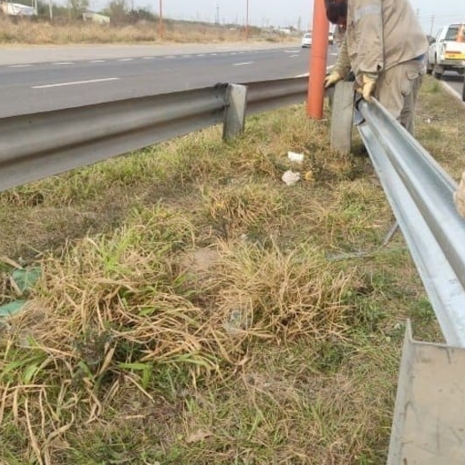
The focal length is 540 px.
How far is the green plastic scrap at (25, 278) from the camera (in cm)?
264.1
